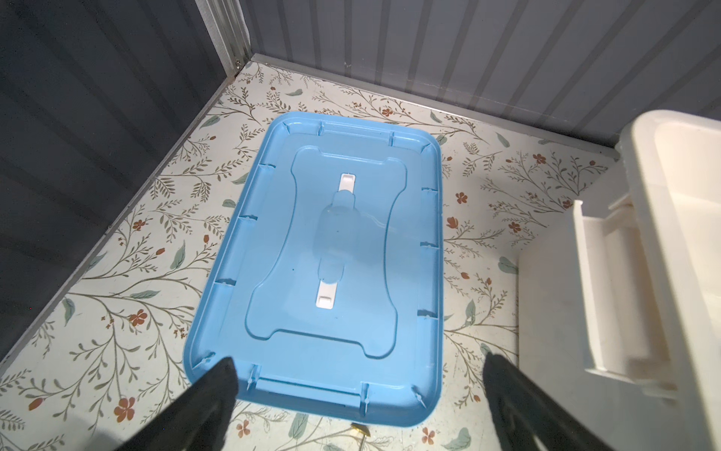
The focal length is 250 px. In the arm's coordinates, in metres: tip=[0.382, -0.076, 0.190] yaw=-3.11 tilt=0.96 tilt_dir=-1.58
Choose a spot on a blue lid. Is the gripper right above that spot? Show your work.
Blue lid: at (321, 307)
Going straight down, the gripper lands at: (349, 371)
Gap right in the image ≈ -0.030 m
Gap up in the image ≈ 0.056 m
Image right, in the arm's axes = (cos(yaw), sin(yaw)) = (cos(-3.11), sin(-3.11)) = (-1.000, -0.032)
Image up, in the arm's axes = (-sin(yaw), cos(yaw)) = (0.032, -1.000)
Move = gap right × image right + gap up × image up = -0.030 × (-1.000, -0.032) + 0.056 × (0.032, -1.000) = (0.032, -0.055) m
Goal = tip + move = (0.382, -0.076) + (0.032, -0.055) = (0.414, -0.131) m
Distance to move = √(0.032² + (-0.055)²) = 0.064 m
Lined up (within 0.02 m)? 0.064 ≥ 0.02, so no
